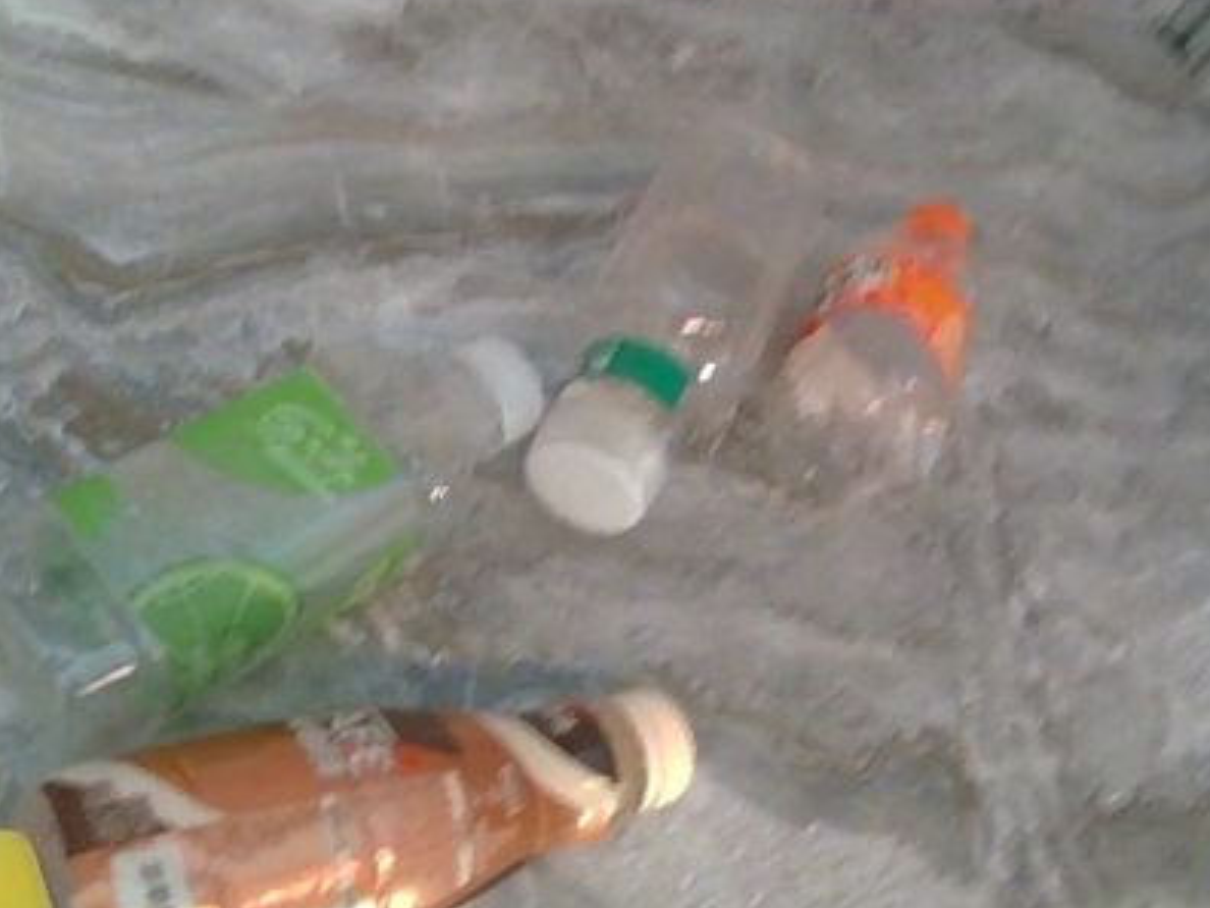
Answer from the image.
In reality, the white cap seen at <594, 466> is 39 mm wide.
The camera sees the copper-labelled plastic bottle seen at <221, 869> at a depth of 239 mm.
